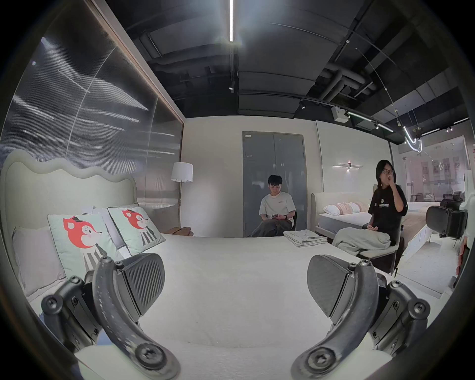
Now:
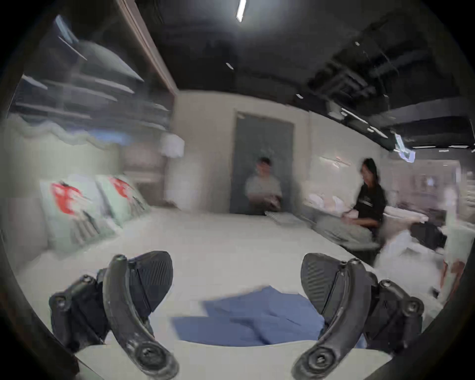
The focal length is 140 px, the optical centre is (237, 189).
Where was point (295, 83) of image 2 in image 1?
[296, 95]
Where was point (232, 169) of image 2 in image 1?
[246, 190]
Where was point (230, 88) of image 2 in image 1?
[234, 109]
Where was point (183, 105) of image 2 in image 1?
[191, 132]
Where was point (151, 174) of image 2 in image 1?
[166, 201]
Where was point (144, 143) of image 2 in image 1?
[155, 172]
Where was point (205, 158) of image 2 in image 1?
[217, 181]
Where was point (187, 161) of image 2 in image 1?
[200, 186]
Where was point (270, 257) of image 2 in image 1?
[287, 282]
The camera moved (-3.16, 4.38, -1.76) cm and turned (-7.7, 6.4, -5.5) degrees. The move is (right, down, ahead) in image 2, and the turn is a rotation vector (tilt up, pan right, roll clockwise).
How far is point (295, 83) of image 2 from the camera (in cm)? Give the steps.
Same point in image 1: (296, 95)
Lens distortion: too large to triangulate
Estimated depth ≈ 201.5 cm
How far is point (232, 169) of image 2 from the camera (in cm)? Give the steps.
Same point in image 1: (246, 190)
Lens distortion: small
Corrected for the turn = (246, 190) rotated by (7.7, -6.4, 5.5) degrees = (231, 171)
Parallax in y = 171 − 169 = 2 px, too small to triangulate
Estimated depth ≈ 290.9 cm
